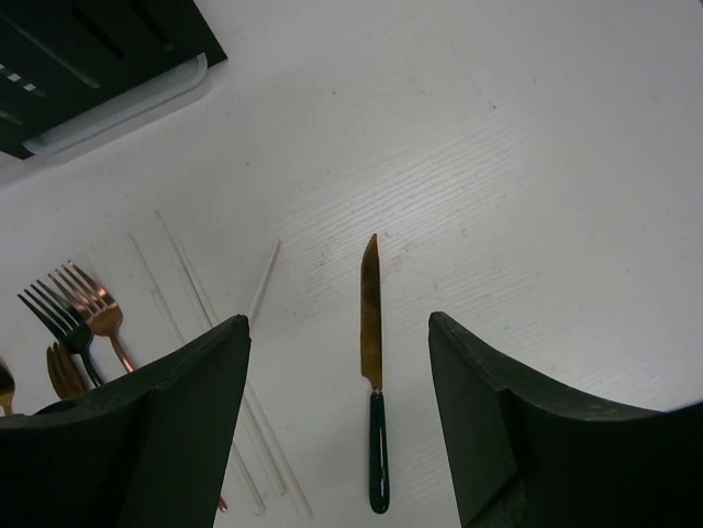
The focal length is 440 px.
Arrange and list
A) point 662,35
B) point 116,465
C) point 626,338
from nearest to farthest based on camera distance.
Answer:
1. point 116,465
2. point 626,338
3. point 662,35

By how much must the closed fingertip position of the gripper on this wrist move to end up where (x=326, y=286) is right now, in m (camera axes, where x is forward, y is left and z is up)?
(0.176, 0.015, 0.005)

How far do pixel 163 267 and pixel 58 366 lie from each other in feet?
0.352

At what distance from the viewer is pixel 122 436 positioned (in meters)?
0.068

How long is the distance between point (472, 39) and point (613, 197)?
16.2 cm

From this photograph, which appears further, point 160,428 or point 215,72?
point 215,72

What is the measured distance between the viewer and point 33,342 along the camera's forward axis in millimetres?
335

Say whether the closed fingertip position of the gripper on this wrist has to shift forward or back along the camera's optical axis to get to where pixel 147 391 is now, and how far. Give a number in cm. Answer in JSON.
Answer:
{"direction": "back", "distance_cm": 6.6}

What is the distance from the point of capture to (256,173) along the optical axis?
33.7 centimetres

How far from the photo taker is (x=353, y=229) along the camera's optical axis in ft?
1.077

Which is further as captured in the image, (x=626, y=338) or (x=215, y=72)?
(x=215, y=72)

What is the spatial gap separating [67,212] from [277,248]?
0.174 meters

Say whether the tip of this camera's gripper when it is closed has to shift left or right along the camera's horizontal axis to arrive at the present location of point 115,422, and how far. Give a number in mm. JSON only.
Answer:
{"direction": "left", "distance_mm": 32}

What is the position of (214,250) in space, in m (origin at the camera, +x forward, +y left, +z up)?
(0.333, 0.107, 0.013)

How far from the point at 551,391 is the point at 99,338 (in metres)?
0.344

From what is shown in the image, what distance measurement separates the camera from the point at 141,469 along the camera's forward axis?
74 mm

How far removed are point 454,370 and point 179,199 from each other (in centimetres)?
29.1

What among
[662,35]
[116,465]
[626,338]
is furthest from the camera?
[662,35]

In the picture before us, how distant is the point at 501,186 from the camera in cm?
32.4

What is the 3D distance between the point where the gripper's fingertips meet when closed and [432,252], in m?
0.187

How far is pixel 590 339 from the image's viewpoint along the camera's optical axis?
30.9 cm

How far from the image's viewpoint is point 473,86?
33.4 cm

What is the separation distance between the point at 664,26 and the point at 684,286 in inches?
7.83

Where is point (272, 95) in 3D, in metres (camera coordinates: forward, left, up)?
(0.343, 0.064, 0.136)

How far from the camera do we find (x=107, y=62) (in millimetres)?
296

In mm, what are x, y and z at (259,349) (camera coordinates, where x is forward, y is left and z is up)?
(324, 70, -61)
